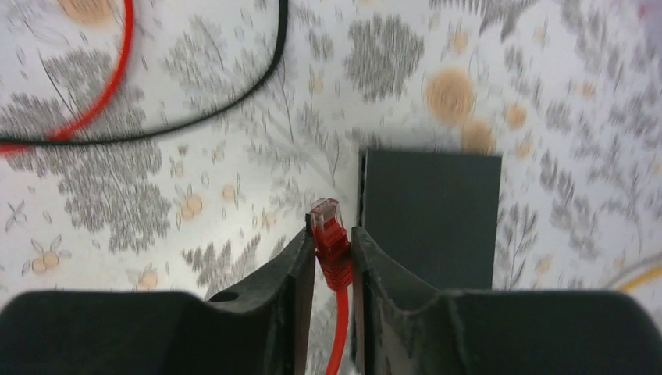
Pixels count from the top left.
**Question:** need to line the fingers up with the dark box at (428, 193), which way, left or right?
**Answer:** right

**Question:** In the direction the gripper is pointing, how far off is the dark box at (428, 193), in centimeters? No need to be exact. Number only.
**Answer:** 7

